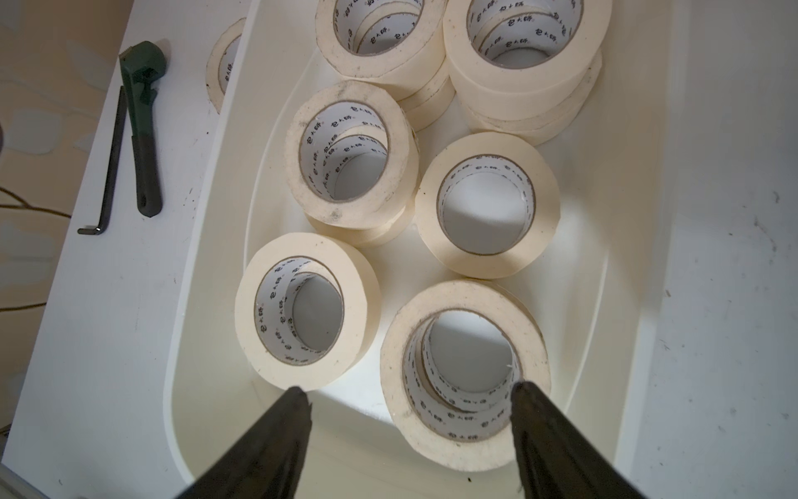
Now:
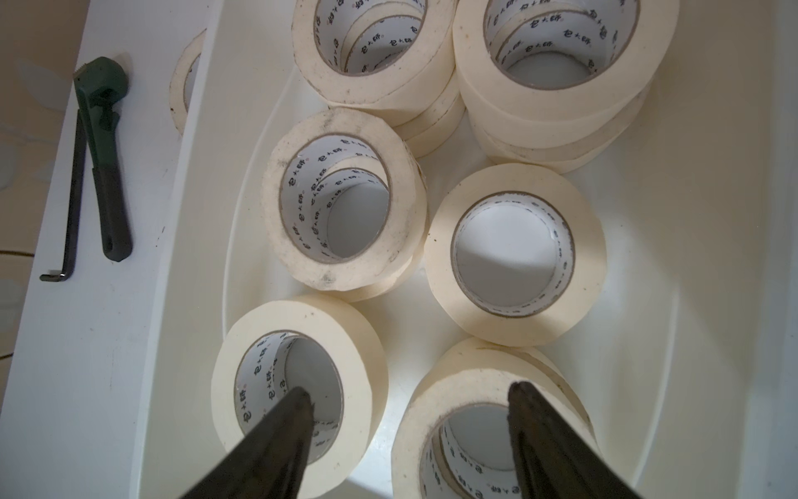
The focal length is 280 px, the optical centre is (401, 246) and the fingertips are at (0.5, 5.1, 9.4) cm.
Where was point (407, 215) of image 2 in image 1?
[401, 164]
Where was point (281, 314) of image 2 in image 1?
[295, 244]
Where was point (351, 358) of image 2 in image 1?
[353, 278]
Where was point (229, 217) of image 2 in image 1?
[254, 171]
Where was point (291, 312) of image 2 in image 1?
[305, 242]
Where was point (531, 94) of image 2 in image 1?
[501, 72]
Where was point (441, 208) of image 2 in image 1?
[430, 168]
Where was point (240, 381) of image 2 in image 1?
[259, 299]
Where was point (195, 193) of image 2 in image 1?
[229, 147]
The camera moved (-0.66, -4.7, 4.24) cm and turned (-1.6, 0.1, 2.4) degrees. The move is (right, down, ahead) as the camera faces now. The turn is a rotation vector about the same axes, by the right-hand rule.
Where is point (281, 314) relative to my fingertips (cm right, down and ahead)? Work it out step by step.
Match in image 1: (295, 244)
Lens distortion: small
Without the rotation = (295, 244) rotated by (1.6, -0.1, -2.4) degrees = (294, 241)
Disparity in y = 241 - 314 = -73 px
Pixels from centre = 241 - 246 = -5 px
Depth = (focal length * move down - pixels from centre * move ahead) / disparity = (280 * (-4.7) - (-5) * 4.24) / (-73) = (-1316 - (-21.2)) / (-73) = -1294.8 / (-73) = 17.7 cm
Right of the camera ~ -7.7 cm
Down from the camera ~ 4.1 cm
From the fingertips = (right, down, depth) - fingertips = (-7.7, 4.1, 17.7) - (0.5, 5.1, 9.4) = (-8.2, -1.0, 8.3) cm
If I closed now, would that point be between the fingertips? no
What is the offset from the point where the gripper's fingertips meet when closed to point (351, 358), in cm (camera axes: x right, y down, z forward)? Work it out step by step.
Match in image 1: (353, 278)
Lens distortion: small
Without the rotation = (353, 278) rotated by (1.6, -0.1, -2.4) degrees = (354, 272)
Disparity in y = 272 - 358 = -86 px
Pixels from centre = 272 - 246 = 26 px
Depth = (focal length * move down - pixels from centre * move ahead) / disparity = (280 * (-4.7) - 26 * 4.24) / (-86) = (-1316 - 110.24) / (-86) = -1426.24 / (-86) = 16.6 cm
Right of the camera ~ -2.9 cm
Down from the camera ~ 6.2 cm
From the fingertips = (right, down, depth) - fingertips = (-2.9, 6.2, 16.6) - (0.5, 5.1, 9.4) = (-3.4, 1.1, 7.2) cm
If I closed now, would that point be between the fingertips? no
